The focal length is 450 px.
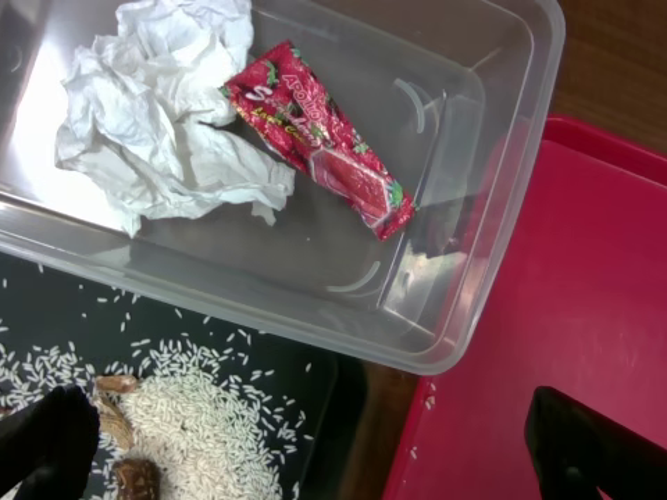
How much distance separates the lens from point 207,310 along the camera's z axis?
18.8cm

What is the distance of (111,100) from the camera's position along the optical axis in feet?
0.727

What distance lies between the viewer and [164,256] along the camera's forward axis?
27.1 centimetres

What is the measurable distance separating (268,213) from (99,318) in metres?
0.123

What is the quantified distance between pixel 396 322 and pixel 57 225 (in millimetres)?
215

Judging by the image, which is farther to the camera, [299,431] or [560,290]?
[560,290]

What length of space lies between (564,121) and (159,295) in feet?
0.913

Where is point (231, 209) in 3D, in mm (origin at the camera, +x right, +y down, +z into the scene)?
(-64, -26, 281)

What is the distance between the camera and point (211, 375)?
0.281 metres

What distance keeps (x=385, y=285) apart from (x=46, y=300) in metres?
0.210

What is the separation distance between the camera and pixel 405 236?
0.299 meters

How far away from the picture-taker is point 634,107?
33.7 cm

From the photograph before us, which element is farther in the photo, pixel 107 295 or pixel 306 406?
pixel 306 406

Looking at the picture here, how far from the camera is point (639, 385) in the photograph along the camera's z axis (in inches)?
13.30

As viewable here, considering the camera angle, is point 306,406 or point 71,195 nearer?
point 71,195

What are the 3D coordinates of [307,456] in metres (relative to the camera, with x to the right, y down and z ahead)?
(-0.017, 0.135, 0.294)

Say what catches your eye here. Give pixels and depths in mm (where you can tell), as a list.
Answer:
- napkin [166,117]: 235 mm
- red wrapper [325,135]: 277 mm
- rice [214,417]: 281 mm
- clear tub [478,297]

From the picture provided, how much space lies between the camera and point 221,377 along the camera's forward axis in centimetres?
28.2
